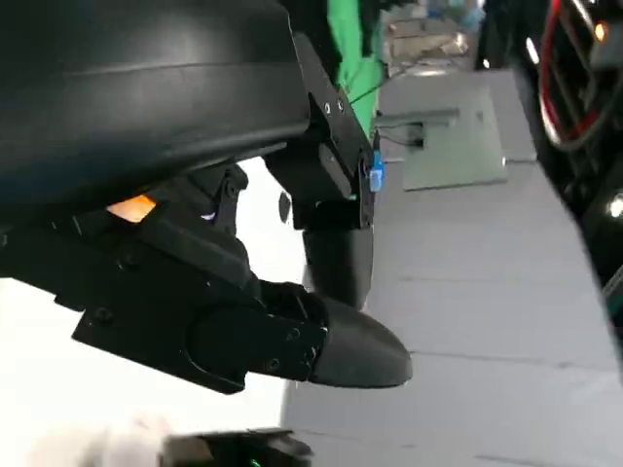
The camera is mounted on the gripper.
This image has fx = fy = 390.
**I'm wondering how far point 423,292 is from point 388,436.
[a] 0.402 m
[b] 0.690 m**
[b] 0.690 m

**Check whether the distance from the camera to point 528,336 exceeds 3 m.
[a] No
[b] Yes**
[a] No

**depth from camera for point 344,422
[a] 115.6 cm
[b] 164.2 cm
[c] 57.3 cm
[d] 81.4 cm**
[b] 164.2 cm

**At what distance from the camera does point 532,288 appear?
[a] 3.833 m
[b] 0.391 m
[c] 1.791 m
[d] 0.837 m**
[c] 1.791 m

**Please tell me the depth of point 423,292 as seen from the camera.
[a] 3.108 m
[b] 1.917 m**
[b] 1.917 m

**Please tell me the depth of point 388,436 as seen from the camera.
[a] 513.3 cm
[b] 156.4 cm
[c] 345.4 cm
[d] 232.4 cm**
[b] 156.4 cm

